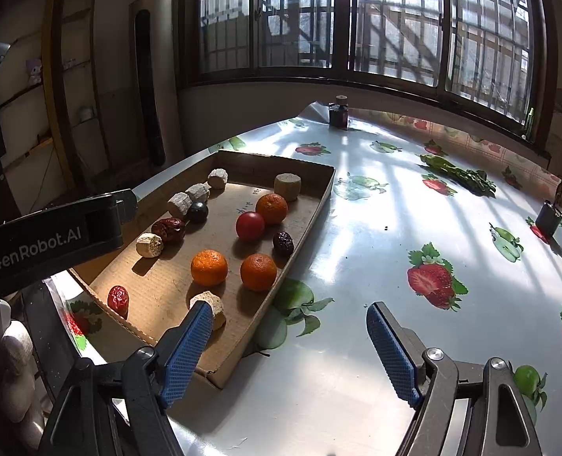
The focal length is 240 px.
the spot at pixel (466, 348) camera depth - 5.7 inches.
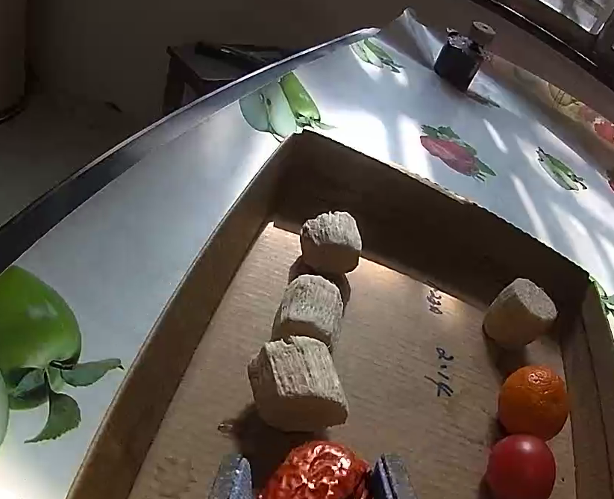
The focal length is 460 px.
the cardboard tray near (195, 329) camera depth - 6.6 inches.
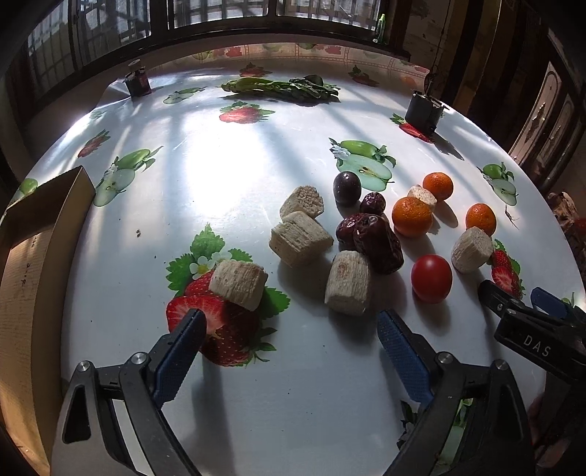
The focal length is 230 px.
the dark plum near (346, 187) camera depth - 6.3 inches.
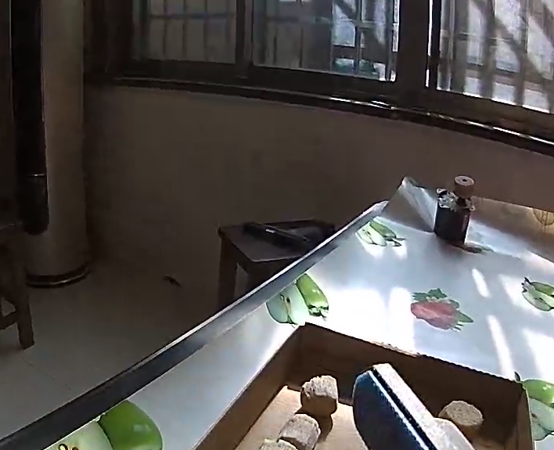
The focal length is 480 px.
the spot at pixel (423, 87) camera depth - 58.3 inches.
